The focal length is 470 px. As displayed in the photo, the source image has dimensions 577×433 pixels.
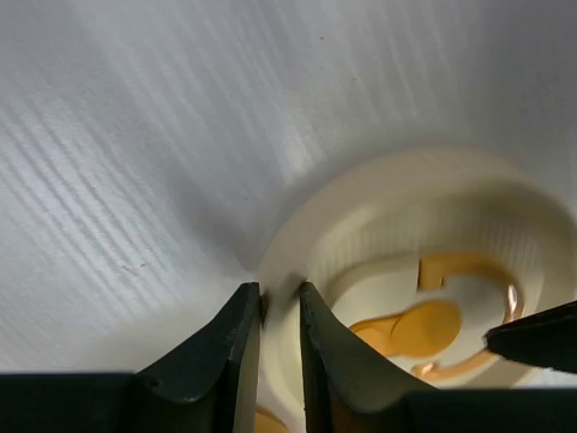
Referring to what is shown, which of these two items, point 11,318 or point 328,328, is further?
point 11,318

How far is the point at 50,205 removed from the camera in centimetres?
13.0

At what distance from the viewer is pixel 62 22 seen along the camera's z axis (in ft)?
0.358

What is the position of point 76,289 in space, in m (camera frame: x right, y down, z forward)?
(-0.067, 0.023, 0.144)

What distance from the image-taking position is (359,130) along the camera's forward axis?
0.447 feet

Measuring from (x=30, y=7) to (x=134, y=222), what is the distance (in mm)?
60

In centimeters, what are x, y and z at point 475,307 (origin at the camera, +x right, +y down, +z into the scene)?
(6.1, 3.0, 15.3)

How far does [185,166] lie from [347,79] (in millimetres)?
50

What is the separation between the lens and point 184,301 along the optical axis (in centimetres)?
15.4

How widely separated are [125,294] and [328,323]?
0.075 meters

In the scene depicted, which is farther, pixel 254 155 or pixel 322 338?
pixel 254 155

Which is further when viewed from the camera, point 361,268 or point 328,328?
point 361,268

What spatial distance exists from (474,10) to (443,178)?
0.147ft

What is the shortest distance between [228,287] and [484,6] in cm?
11.0

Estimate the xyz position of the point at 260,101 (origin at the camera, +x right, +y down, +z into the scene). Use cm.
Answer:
(-0.7, -3.1, 12.7)

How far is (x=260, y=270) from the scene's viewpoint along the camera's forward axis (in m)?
0.153

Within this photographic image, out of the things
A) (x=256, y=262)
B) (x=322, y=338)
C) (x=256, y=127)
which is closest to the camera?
(x=322, y=338)

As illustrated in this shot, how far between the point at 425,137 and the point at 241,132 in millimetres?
55

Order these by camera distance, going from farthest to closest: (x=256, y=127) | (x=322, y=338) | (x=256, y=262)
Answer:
(x=256, y=262) → (x=256, y=127) → (x=322, y=338)

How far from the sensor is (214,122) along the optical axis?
0.418 ft

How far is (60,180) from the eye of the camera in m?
0.127

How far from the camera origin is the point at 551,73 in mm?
139

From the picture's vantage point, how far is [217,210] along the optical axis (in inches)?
5.52
